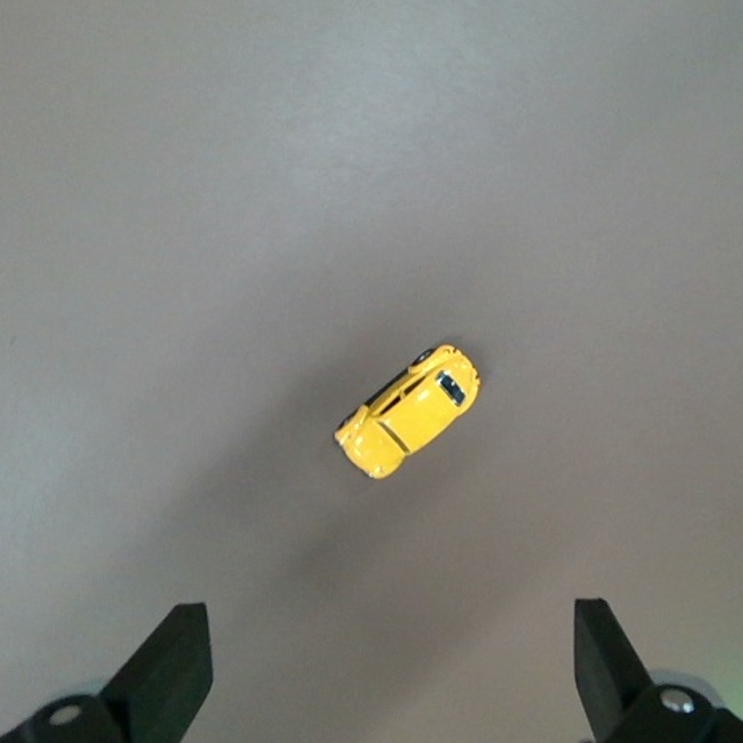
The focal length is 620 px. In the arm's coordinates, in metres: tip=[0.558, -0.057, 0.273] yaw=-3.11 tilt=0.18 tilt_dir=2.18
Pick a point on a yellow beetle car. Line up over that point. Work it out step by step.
Yellow beetle car: pixel (433, 391)
Spot straight below the gripper: (375, 363)
Offset right in the picture ≈ 0.038 m
Offset up in the picture ≈ -0.014 m
Picture right, in the arm's axes = (cos(yaw), sin(yaw)) = (cos(-3.11), sin(-3.11)) = (-1.000, -0.032)
Picture up, in the arm's axes = (-sin(yaw), cos(yaw)) = (0.032, -1.000)
Move = offset right × picture right + offset up × picture up = 0.038 × (-1.000, -0.032) + (-0.014) × (0.032, -1.000) = (-0.038, 0.013) m
Goal = tip + move = (0.558, -0.057) + (-0.038, 0.013) = (0.520, -0.044) m
Distance to move = √((-0.038)² + 0.013²) = 0.040 m
Lined up already (within 0.02 m)? 0.040 ≥ 0.02, so no
